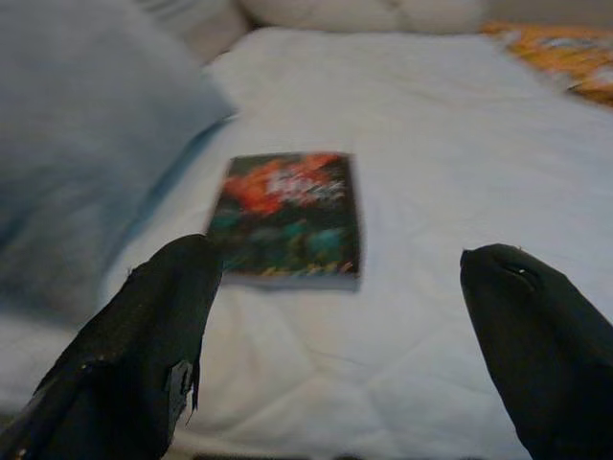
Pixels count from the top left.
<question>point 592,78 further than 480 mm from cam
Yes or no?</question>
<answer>yes</answer>
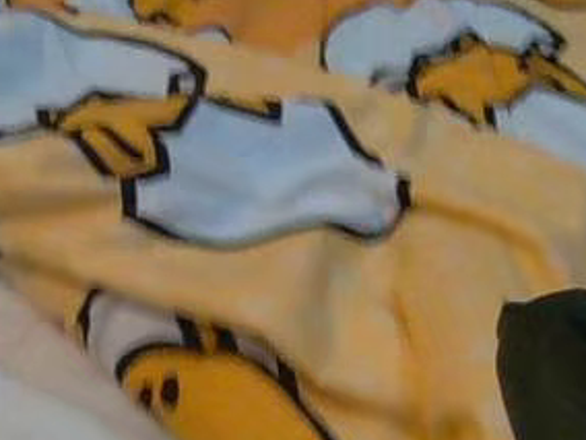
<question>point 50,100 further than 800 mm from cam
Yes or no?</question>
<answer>no</answer>
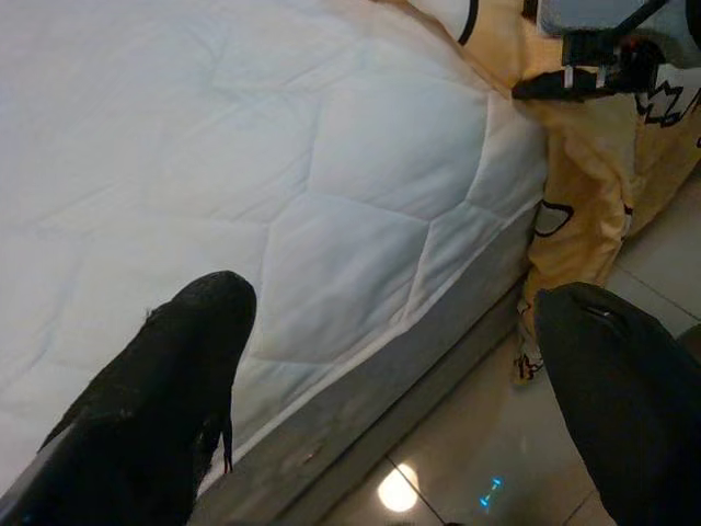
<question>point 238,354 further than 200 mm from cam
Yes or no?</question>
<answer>no</answer>
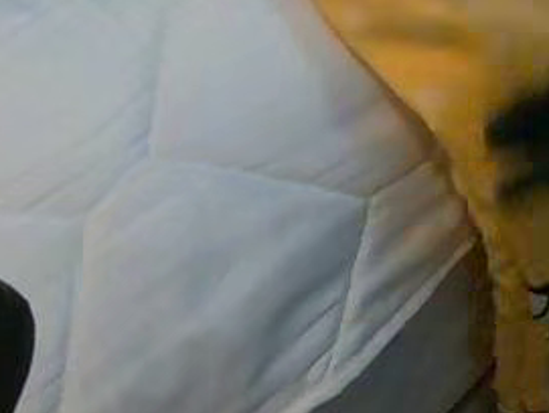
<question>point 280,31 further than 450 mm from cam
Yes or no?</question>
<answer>no</answer>
